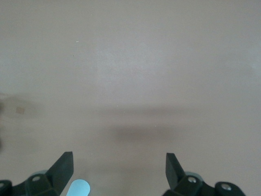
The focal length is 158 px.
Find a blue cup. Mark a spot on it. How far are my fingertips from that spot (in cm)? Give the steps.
Where the fingertips would meet: pixel (121, 156), depth ≈ 16.4 cm
Blue cup: pixel (78, 188), depth ≈ 55.3 cm
Ahead = object depth - fingertip depth = 55.3 - 16.4 = 38.9 cm
Right of the fingertips ≈ -17.7 cm
Down from the fingertips ≈ 25.9 cm
Distance = √(ahead² + right² + down²) = √(38.9² + (-17.7)² + 25.9²) = 50.0 cm
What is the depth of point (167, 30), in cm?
53.4
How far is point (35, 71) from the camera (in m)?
0.552
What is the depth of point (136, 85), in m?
0.554
